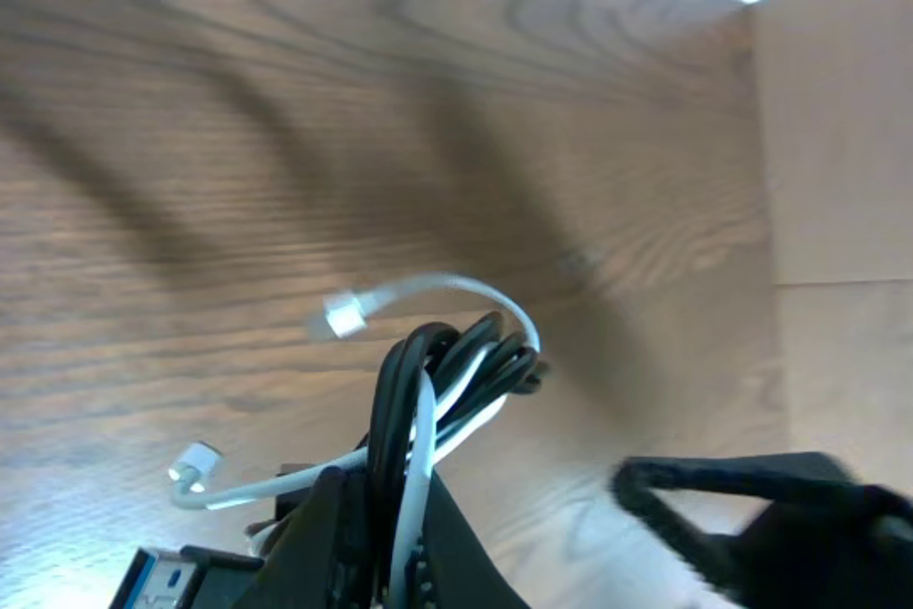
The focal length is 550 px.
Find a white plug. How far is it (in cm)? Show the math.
Location: (191, 471)
Endpoints: (184, 483), (206, 445)
Apparent span = √((206 - 184)² + (483 - 445)²) = 44 px
Real span ≈ 2.1 cm
Depth = focal length · real span / apparent span = 550 · 2.1 / 44 = 26.2 cm
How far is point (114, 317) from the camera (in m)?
0.27
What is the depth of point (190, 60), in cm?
29.5
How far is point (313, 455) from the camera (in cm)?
33.4
